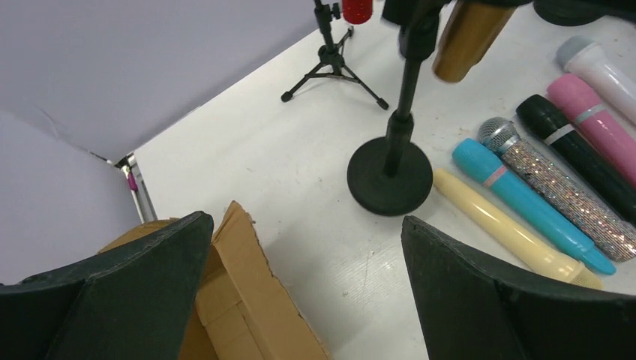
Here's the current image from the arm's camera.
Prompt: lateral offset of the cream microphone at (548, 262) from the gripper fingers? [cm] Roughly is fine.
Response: Centering the tool tip on the cream microphone at (548, 262) calls for a sideways translation of 28cm right.

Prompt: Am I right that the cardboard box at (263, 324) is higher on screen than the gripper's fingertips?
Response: No.

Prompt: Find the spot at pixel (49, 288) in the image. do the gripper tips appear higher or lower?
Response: The gripper tips are higher in the image.

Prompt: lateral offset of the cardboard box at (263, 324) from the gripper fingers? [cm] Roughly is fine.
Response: Centering the tool tip on the cardboard box at (263, 324) calls for a sideways translation of 5cm left.

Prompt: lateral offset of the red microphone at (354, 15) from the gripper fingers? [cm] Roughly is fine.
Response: Centering the tool tip on the red microphone at (354, 15) calls for a sideways translation of 5cm right.

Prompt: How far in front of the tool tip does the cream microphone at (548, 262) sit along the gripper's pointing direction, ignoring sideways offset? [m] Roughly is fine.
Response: The axial distance from the jaws to the cream microphone at (548, 262) is 0.09m.

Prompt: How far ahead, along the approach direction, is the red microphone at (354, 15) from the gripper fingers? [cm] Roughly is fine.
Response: The red microphone at (354, 15) lies ahead of the gripper tips, along the gripper axis, by 33cm.

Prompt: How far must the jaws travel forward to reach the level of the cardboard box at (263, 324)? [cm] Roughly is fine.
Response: Counting only the direction the gripper points, the cardboard box at (263, 324) is ahead of the jaw tips by 2cm.

